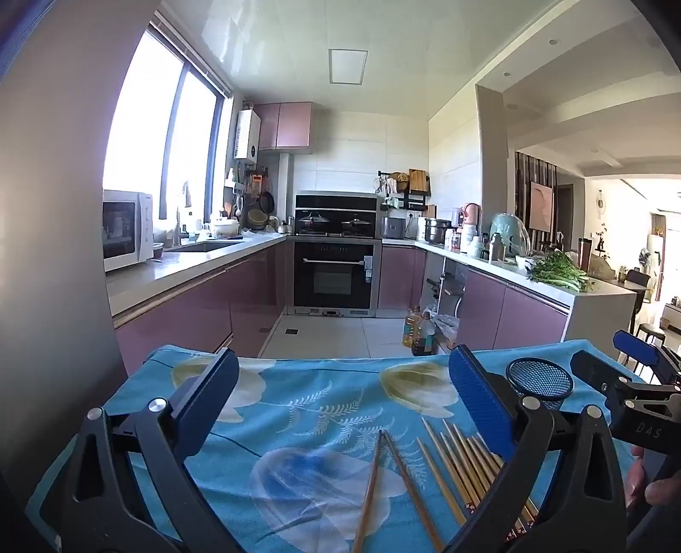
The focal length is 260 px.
Prompt: What's the range from the camera to the spot at (438, 476), in m? Leave out the unit.
Response: 0.19

Prompt: Report the depth value at the spot at (514, 138). Use m. Leave out the unit.
Response: 2.57

Prompt: Which has the larger distance to the camera, the spot at (206, 210) or the spot at (480, 284)?
Response: spot at (206, 210)

Prompt: Work out which of the spot at (311, 299) and the spot at (261, 343) is closer to the camera.
Response: spot at (261, 343)

Prompt: Roughly how far is the spot at (311, 299) from the spot at (261, 343) in the actual scene, in m? Leave out the unit.
Response: 0.91

Prompt: What is the distance between the camera and the spot at (401, 159), in m? Leave out the unit.
Response: 2.83

Prompt: If you stretched a string from the spot at (480, 284) straight to the spot at (206, 210), how long would it be, in m? Leave out the unit.
Response: 2.23

